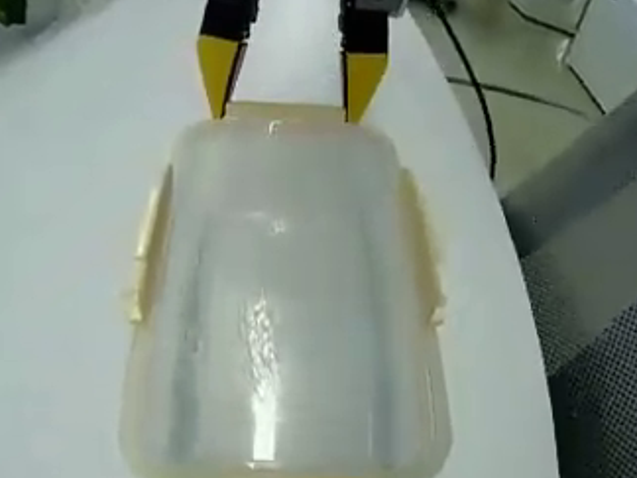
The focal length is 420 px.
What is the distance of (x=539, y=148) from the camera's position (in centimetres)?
177.7

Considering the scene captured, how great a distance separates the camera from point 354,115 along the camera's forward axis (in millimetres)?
209

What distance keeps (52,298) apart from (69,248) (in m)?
0.038

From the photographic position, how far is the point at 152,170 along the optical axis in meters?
0.291

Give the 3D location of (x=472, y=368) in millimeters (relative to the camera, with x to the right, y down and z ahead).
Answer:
(87, 70, 214)

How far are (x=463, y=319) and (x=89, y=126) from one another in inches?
13.31

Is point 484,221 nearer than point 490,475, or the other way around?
point 490,475

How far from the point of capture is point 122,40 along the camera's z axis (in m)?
0.433

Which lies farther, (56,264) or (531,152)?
(531,152)

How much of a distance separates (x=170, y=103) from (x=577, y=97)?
270.1 centimetres

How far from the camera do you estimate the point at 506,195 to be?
30.4 centimetres

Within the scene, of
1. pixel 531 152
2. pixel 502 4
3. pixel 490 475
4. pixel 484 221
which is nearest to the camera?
pixel 490 475

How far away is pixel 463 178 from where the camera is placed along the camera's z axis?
0.311 m

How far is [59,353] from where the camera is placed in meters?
0.201

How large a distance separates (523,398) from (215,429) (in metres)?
0.169

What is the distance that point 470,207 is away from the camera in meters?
0.292

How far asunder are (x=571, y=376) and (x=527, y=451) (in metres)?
0.079

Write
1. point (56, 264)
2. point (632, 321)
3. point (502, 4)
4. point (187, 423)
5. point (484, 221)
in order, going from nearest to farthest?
1. point (187, 423)
2. point (632, 321)
3. point (56, 264)
4. point (484, 221)
5. point (502, 4)

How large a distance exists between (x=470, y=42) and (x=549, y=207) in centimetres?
261.0

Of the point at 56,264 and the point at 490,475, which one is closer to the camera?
the point at 490,475

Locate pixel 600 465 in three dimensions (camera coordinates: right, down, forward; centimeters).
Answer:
(18.0, 13.2, 18.7)

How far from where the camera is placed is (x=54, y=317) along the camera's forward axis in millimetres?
214

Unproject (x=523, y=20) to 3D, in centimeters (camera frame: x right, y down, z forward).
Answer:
(173.4, -194.5, 291.3)
